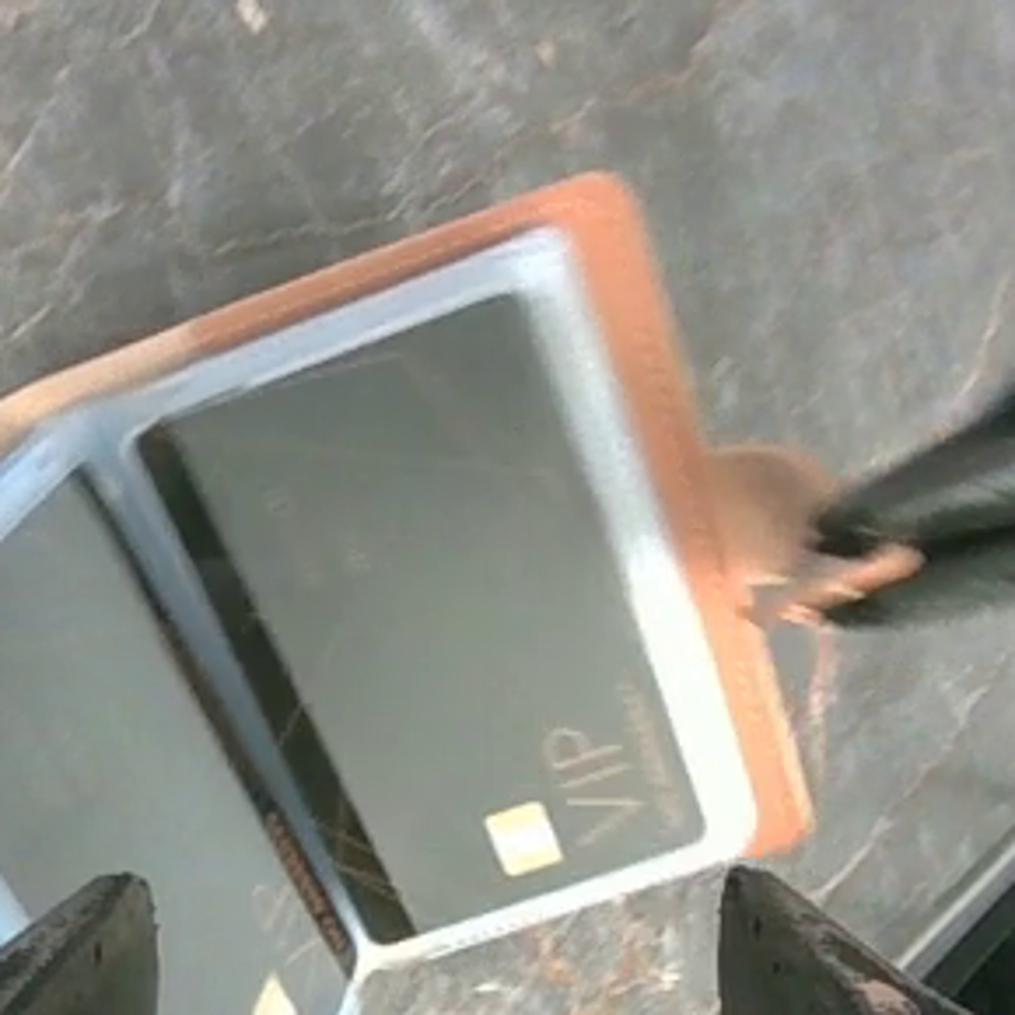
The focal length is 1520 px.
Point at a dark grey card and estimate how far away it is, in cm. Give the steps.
Pixel: (379, 505)
Endpoints: (264, 695), (617, 560)
Apparent size = sqrt((617 - 264)^2 + (695 - 560)^2) = 378 px
Real size: about 5.1 cm
Distance = focal length * real size / apparent size = 1520 * 5.1 / 378 = 20.5 cm
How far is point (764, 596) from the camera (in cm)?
18.7
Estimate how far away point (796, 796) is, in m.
0.225
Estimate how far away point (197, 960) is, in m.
0.192
